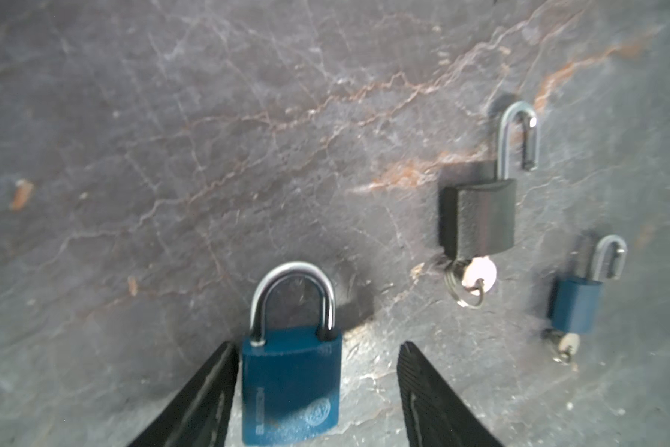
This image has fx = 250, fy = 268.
Operator: After a quarter turn counterclockwise, is the smaller blue padlock located at x=579, y=291 above or below the steel shackle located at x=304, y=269?
Robot: above
Operator: Suppose someone mistakenly exchanged the positions of the steel shackle and the smaller blue padlock located at x=579, y=291. Would the smaller blue padlock located at x=579, y=291 end up on the left or right of the steel shackle from this camera's view?
Robot: left
Operator: Consider two statements: the black padlock located at x=479, y=205 is to the right of the big blue padlock located at x=292, y=358, and the black padlock located at x=479, y=205 is to the left of the big blue padlock located at x=292, y=358. Which statement holds, the second claim or the first claim?
Robot: the first claim
